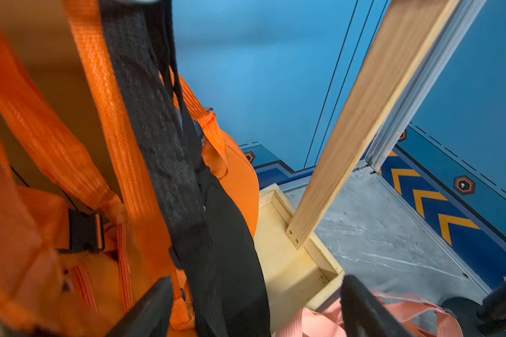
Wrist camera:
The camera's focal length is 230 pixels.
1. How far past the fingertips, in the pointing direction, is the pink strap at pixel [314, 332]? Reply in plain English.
Roughly 5.8 inches.
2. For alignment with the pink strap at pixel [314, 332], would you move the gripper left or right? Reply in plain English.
right
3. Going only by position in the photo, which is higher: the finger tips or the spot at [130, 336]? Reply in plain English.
The finger tips are higher in the photo.
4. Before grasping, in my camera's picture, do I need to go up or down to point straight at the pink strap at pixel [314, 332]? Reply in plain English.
Shift down.
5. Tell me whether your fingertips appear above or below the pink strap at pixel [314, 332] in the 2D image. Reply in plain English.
In the 2D image, the fingertips are above the pink strap at pixel [314, 332].
